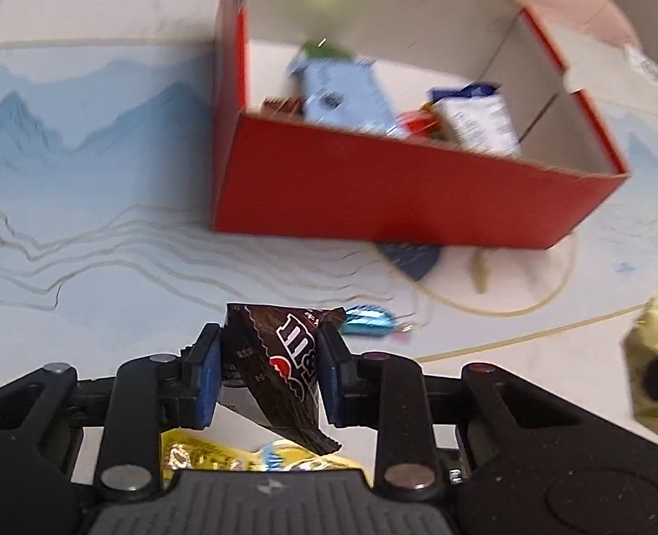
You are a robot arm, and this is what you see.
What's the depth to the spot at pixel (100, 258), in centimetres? 26.7 centimetres
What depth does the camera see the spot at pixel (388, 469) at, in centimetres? 6.7 centimetres
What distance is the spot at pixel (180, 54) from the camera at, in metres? 0.368 metres
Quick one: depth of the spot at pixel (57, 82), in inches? 12.4 inches
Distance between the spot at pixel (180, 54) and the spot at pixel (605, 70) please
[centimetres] 66.5 centimetres
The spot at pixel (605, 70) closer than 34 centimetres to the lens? no
